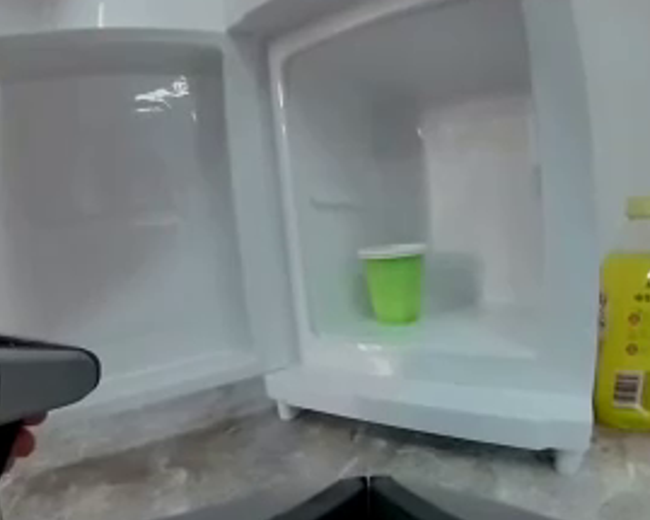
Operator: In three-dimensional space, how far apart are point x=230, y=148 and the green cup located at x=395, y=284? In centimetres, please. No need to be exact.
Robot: 21
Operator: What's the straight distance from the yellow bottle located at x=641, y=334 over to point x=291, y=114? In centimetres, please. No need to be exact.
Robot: 37
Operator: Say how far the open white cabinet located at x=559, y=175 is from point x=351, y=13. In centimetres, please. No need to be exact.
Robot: 23
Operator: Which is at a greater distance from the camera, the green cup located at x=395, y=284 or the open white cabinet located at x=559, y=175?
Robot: green cup
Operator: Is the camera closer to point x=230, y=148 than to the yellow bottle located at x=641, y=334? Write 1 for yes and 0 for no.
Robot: 0
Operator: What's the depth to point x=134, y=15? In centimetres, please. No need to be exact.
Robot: 30
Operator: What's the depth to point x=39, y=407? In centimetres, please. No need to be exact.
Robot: 15
